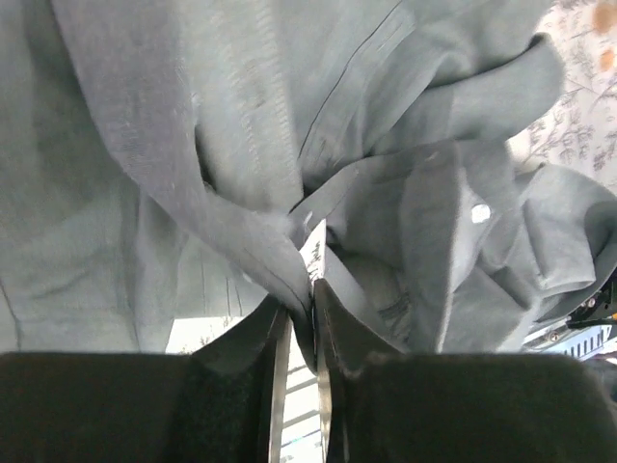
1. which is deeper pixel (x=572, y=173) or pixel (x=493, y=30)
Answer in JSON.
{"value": "pixel (x=572, y=173)"}
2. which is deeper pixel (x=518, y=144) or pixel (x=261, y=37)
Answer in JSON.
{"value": "pixel (x=518, y=144)"}
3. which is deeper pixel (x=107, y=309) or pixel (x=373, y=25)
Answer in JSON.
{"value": "pixel (x=373, y=25)"}
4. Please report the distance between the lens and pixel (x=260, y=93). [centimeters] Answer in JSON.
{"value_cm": 16.6}
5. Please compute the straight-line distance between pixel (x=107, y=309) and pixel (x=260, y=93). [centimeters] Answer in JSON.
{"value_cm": 13.7}
